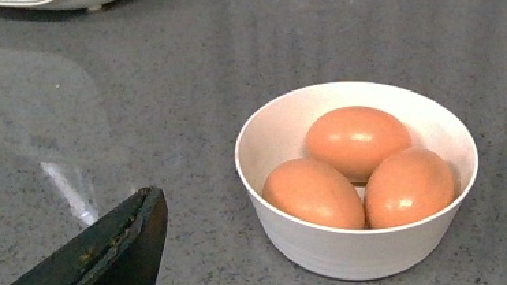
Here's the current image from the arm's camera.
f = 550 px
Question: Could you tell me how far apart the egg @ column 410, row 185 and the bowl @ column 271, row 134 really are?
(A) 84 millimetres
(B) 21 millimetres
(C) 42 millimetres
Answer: (A)

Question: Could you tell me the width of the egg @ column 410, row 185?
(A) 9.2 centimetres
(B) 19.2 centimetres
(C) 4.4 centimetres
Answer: (C)

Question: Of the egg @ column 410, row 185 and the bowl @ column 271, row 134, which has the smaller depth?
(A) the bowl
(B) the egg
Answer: (B)

